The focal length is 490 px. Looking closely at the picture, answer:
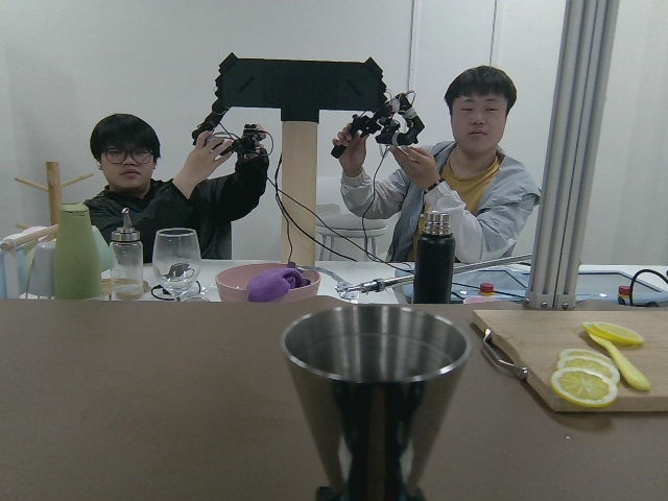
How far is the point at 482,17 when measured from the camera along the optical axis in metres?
2.479

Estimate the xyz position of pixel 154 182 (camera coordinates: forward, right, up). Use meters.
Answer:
(1.613, -0.596, 0.237)

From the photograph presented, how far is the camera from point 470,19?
97.57 inches

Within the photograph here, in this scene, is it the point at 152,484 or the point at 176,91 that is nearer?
the point at 152,484

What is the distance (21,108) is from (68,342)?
93.19 inches

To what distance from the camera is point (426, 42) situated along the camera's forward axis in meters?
2.489

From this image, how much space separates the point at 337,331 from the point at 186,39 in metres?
2.597

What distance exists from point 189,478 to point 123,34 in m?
2.546

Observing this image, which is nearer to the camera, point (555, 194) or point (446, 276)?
point (555, 194)

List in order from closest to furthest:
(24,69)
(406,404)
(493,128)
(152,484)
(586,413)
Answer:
(406,404) < (152,484) < (586,413) < (493,128) < (24,69)

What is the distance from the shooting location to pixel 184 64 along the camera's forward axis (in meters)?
2.431

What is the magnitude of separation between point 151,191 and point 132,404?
49.16 inches

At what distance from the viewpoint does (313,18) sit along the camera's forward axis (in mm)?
2430

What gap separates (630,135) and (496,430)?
280.9 cm

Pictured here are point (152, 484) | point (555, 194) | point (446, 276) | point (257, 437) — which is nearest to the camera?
point (152, 484)

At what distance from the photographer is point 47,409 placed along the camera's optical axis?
1.439 ft

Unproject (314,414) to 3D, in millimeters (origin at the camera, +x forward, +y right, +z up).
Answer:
(138, -6, -46)

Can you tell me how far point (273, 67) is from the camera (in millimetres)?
1231

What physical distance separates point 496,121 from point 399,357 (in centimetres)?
147.0

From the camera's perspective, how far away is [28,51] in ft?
7.744

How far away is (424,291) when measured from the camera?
887mm

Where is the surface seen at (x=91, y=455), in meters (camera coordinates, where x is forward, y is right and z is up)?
(0.378, -0.190, -0.158)

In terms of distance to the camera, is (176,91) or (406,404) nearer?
(406,404)
